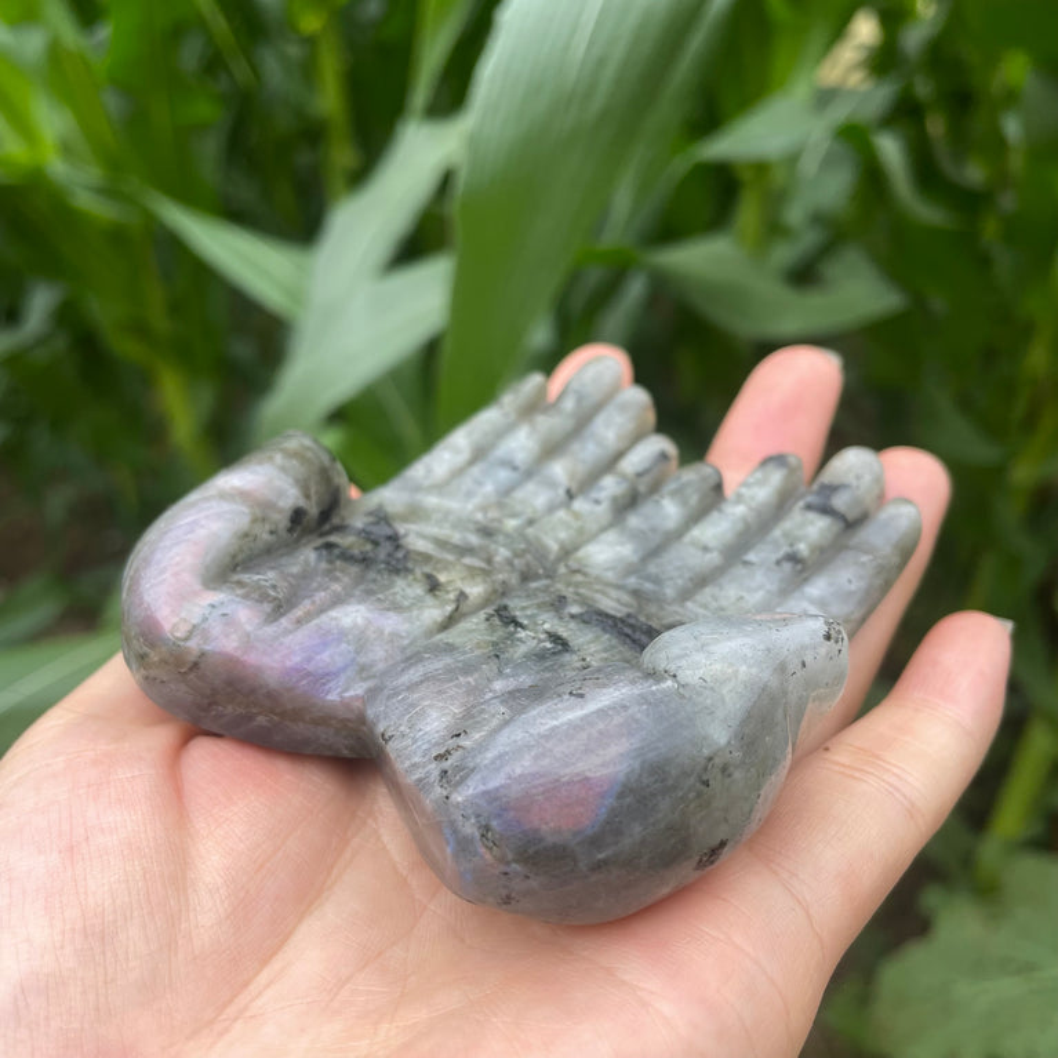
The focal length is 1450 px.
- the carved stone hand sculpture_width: 9.0 cm
